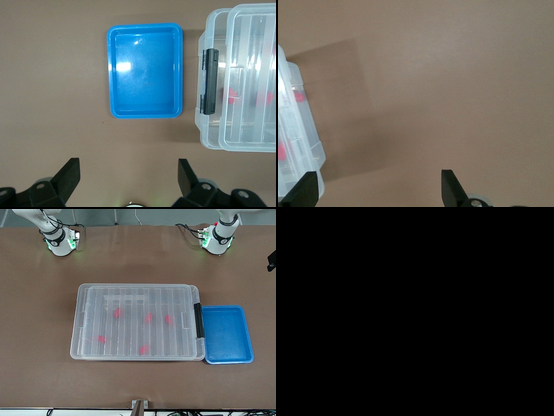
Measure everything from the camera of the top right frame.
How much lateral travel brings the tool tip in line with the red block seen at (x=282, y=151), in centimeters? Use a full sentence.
The left/right gap between the gripper fingers and the red block seen at (x=282, y=151) measures 25.2 cm to the left.
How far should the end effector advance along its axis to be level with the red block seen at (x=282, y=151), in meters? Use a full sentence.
Only counting the approach direction, the red block seen at (x=282, y=151) is forward of the fingertip plane by 0.326 m.
